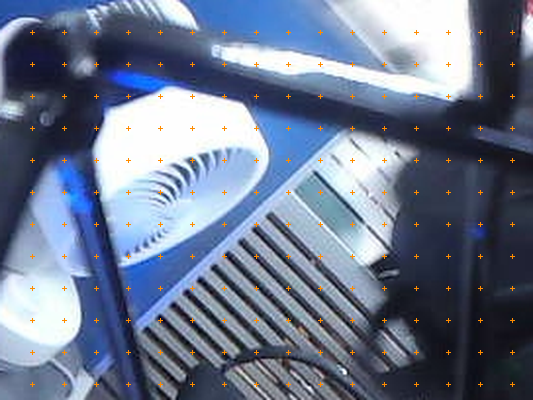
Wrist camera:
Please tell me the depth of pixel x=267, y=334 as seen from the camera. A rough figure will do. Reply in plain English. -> The depth is 8 feet.
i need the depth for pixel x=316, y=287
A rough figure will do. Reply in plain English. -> Close to 8 feet.
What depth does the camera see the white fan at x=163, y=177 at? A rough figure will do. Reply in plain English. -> The white fan at x=163, y=177 sits about 2 feet away.
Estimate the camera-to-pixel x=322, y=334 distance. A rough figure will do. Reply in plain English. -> Pixel x=322, y=334 sits about 8 feet away.
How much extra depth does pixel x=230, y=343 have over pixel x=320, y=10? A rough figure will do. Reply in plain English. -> Pixel x=230, y=343 is farther by 5 feet.
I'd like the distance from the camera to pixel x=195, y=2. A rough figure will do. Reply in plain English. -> Looks like 3 feet.
